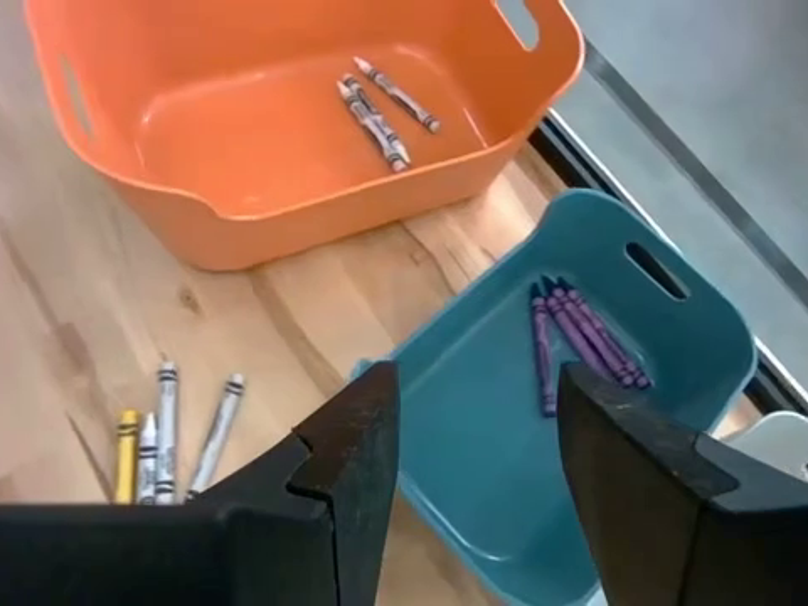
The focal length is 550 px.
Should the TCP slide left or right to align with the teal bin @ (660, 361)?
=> Hmm, right.
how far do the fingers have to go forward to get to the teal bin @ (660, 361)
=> About 9 inches.
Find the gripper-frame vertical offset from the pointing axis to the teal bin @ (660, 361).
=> Go 4 inches down.
